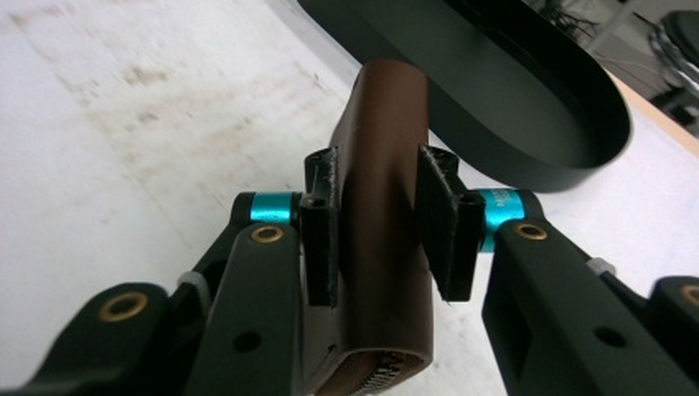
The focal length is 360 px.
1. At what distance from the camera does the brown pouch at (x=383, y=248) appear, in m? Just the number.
0.099
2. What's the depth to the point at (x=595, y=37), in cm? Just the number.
160.8
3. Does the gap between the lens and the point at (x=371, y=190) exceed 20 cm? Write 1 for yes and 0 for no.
0
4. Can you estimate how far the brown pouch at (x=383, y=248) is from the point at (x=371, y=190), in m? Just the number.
0.018
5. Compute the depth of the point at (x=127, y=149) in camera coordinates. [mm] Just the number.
176
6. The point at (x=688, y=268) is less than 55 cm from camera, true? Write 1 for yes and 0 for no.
1
